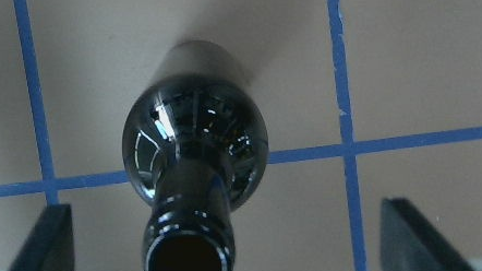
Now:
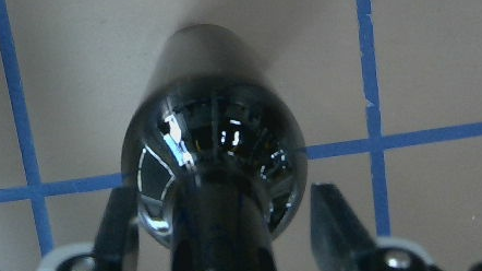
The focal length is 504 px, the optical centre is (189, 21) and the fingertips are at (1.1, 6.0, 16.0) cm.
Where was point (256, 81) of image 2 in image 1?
[234, 83]
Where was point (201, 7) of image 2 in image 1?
[196, 26]
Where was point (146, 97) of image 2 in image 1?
[142, 93]
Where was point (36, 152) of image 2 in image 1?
[51, 150]
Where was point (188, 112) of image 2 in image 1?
[174, 102]
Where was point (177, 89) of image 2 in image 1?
[167, 84]
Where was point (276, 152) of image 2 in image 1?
[242, 137]
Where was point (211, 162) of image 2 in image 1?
[189, 136]
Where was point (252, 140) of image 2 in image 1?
[224, 126]
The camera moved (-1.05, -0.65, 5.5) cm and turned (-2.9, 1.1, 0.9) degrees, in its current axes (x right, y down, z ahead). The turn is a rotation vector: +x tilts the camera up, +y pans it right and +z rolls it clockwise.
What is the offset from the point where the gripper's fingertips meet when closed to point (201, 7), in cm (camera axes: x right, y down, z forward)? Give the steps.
Match in image 1: (196, 26)
Lens distortion: small
With the camera's turn undone = (196, 26) rotated by (2.9, -1.1, -0.9) degrees = (186, 0)
Shift in x = 186 - 201 = -15 px
Pixels from centre = 186 - 189 = -3 px
Depth = (focal length × move right - pixels from centre × move ahead) / shift = (504 × (-1.05) - (-3) × 5.5) / (-15) = (-529.2 - (-16.5)) / (-15) = -512.7 / (-15) = 34.2 cm
Right of the camera = (x - centre x) × depth / focal length = (201 - 189) × 34.2 / 504 = 0.8 cm
Down from the camera = (y - centre y) × depth / focal length = (7 - 21) × 34.2 / 504 = -1.0 cm
Offset = (right, down, depth) - fingertips = (0.8, -1.0, 34.2) - (1.1, 6.0, 16.0) = (-0.3, -7.0, 18.2) cm
Between the fingers? no
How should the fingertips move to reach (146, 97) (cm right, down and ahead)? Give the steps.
Match in image 1: (142, 93)
Lens distortion: small
With the camera's turn undone = (142, 93) rotated by (2.9, -1.1, -0.9) degrees = (133, 68)
Shift in y = 68 - 97 = -29 px
Pixels from centre = 68 - 21 = 47 px
Depth = (focal length × move down - pixels from centre × move ahead) / shift = (504 × (-0.65) - 47 × 5.5) / (-29) = (-327.6 - 258.5) / (-29) = -586.1 / (-29) = 20.2 cm
Right of the camera = (x - centre x) × depth / focal length = (146 - 189) × 20.2 / 504 = -1.7 cm
Down from the camera = (y - centre y) × depth / focal length = (97 - 21) × 20.2 / 504 = 3.0 cm
Offset = (right, down, depth) - fingertips = (-1.7, 3.0, 20.2) - (1.1, 6.0, 16.0) = (-2.8, -3.0, 4.2) cm
Between the fingers? no
